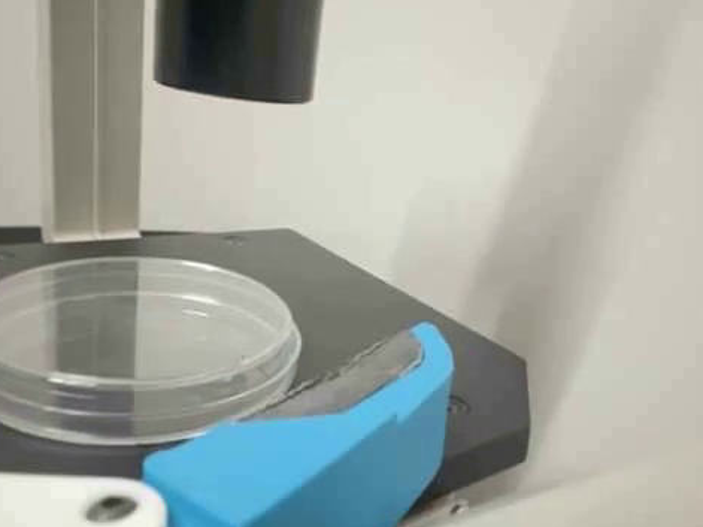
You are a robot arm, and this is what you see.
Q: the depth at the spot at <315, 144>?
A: The camera is 56.8 cm from the spot at <315, 144>.
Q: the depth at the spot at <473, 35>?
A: The camera is 47.6 cm from the spot at <473, 35>.
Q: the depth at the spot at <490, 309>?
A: The camera is 50.4 cm from the spot at <490, 309>.
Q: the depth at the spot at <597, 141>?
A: The camera is 44.0 cm from the spot at <597, 141>.
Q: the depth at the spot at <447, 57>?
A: The camera is 48.9 cm from the spot at <447, 57>.
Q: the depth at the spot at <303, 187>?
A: The camera is 58.2 cm from the spot at <303, 187>.
